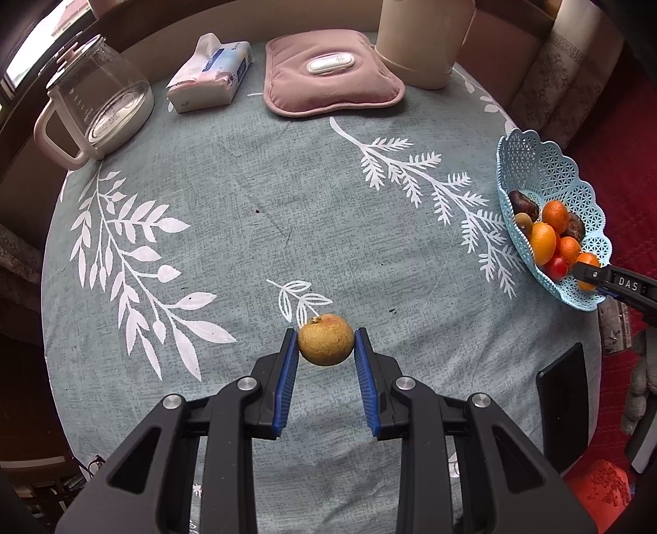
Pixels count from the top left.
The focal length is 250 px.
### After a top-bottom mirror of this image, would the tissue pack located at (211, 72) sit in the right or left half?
Left

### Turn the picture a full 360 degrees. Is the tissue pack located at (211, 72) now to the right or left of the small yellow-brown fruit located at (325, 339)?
Left

